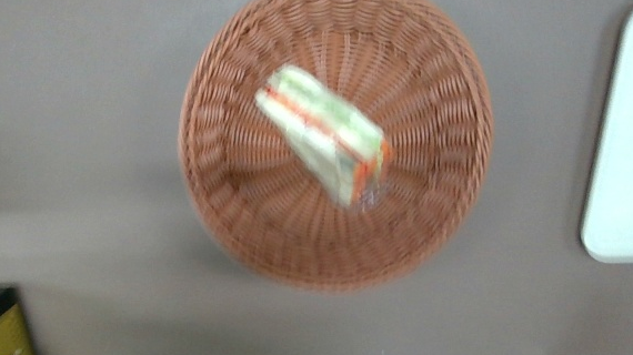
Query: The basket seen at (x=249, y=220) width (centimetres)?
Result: 28.7 cm
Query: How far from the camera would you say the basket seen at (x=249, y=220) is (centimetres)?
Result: 46.5 cm
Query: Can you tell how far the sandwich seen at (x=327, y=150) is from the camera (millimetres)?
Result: 351 mm
